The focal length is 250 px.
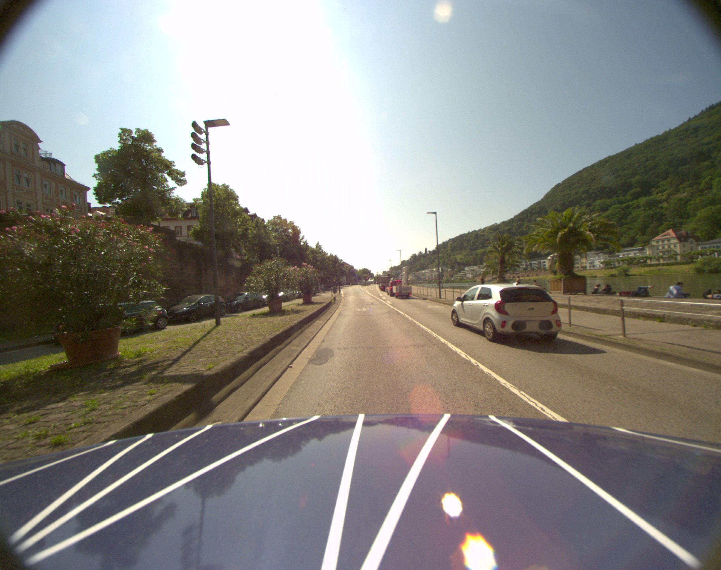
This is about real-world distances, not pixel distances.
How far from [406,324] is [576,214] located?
42.7 ft

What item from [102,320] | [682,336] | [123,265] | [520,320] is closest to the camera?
[102,320]

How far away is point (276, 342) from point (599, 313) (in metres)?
11.2

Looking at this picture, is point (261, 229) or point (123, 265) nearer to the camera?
point (123, 265)

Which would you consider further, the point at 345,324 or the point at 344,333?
the point at 345,324

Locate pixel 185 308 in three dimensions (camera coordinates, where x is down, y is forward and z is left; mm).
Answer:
(1169, 14098, 9848)

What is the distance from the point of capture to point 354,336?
8309mm

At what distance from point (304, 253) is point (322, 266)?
15876 millimetres

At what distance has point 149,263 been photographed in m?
4.95

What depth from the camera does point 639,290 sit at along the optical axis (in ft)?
46.0

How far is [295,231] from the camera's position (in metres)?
43.7

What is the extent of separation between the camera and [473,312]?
723 centimetres

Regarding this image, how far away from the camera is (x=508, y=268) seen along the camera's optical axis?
96.4ft

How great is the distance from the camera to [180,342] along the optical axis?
6.90m

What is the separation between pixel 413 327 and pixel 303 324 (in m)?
4.10

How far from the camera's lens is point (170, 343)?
6876 millimetres

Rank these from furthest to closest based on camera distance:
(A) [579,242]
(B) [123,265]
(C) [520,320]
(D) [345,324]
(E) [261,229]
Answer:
(E) [261,229]
(A) [579,242]
(D) [345,324]
(C) [520,320]
(B) [123,265]

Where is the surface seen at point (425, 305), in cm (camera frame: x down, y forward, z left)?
(133, 1881, -470)

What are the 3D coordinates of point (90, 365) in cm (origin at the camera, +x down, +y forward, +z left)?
(134, 436, 467)

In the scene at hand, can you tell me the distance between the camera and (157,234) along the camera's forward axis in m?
15.3

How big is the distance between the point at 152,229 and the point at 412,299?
68.1 feet

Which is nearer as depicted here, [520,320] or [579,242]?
[520,320]

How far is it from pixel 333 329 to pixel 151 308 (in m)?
5.57
